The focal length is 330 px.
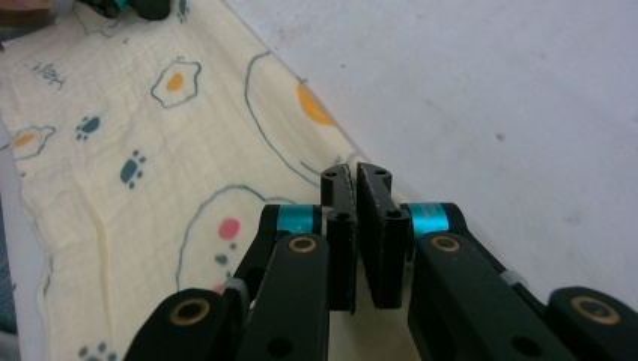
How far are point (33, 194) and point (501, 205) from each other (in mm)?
204

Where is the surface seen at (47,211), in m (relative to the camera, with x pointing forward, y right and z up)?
(0.152, -0.127, -0.015)

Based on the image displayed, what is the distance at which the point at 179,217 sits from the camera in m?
0.14

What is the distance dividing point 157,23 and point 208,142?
0.339ft

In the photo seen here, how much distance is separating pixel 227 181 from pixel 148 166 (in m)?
0.05

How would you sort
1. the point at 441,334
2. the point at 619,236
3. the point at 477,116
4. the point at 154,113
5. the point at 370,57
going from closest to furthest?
1. the point at 441,334
2. the point at 619,236
3. the point at 477,116
4. the point at 370,57
5. the point at 154,113

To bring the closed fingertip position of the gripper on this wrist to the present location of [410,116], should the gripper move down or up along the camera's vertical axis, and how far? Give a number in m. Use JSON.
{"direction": "up", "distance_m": 0.030}

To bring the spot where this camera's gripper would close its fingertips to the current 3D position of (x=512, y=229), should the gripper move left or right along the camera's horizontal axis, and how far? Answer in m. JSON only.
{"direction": "right", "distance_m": 0.049}

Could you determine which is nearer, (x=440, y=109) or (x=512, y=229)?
(x=512, y=229)

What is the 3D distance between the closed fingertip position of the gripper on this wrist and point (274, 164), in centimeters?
3.5

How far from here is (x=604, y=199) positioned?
0.09 meters

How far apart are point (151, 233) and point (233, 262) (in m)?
0.04

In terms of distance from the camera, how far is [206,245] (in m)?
0.13

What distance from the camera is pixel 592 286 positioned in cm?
8.6

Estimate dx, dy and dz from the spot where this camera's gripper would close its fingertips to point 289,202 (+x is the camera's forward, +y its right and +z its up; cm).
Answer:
(1.0, -2.0, -0.2)

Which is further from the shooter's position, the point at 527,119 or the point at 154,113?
the point at 154,113

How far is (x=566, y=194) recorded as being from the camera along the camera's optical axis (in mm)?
96

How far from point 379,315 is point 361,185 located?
0.04 m

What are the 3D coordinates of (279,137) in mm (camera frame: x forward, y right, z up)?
(136, -16, 18)

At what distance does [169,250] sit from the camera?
0.428ft

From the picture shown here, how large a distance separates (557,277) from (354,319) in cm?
5.7

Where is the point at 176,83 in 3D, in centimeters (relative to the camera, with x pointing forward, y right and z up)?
(16.9, -7.3, 5.0)

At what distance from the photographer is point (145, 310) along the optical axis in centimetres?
12.3

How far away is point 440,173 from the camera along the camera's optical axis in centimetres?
11.0

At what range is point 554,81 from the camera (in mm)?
110

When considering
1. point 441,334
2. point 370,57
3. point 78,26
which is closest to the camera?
point 441,334

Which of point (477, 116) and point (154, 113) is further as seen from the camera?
point (154, 113)
